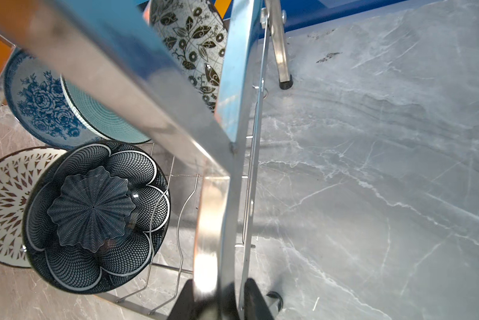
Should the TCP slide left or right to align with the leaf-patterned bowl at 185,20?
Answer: left
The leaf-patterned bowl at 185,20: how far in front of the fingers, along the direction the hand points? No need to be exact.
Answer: about 17 centimetres
